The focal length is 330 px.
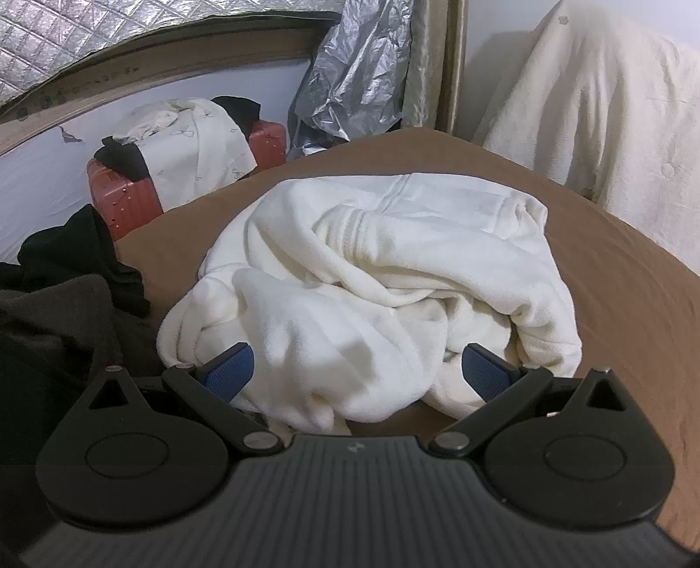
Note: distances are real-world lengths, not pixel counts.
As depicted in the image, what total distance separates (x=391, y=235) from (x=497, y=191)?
0.281m

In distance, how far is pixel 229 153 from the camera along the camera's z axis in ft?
1.743

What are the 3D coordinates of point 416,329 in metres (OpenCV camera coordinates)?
(0.049, 0.036, 0.266)

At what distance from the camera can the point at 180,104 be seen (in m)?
0.510

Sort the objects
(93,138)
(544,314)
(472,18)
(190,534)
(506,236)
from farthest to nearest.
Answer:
(472,18)
(93,138)
(506,236)
(544,314)
(190,534)

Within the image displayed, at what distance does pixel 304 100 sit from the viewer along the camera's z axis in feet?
2.833

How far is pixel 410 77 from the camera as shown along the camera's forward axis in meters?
0.990

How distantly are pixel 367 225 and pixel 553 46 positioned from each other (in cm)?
93.4

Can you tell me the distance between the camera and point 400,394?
0.220 m

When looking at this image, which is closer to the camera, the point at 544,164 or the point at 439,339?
the point at 439,339

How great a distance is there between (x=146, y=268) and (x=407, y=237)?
0.349 meters

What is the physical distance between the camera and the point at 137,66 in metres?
0.511

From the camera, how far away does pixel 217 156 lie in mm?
519

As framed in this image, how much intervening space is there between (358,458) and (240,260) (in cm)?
30.3

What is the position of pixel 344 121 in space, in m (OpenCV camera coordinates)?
(-0.039, -0.506, 0.933)

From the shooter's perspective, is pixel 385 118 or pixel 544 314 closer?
pixel 544 314

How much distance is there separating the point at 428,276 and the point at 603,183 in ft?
2.428

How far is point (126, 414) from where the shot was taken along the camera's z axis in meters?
0.061

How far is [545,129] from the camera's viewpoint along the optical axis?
76.3cm

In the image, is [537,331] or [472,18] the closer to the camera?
[537,331]

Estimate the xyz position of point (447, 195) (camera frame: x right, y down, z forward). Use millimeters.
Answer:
(123, -120, 423)

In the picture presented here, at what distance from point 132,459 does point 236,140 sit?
1.952 ft

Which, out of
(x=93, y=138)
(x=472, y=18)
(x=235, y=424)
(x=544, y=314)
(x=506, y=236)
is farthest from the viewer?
(x=472, y=18)
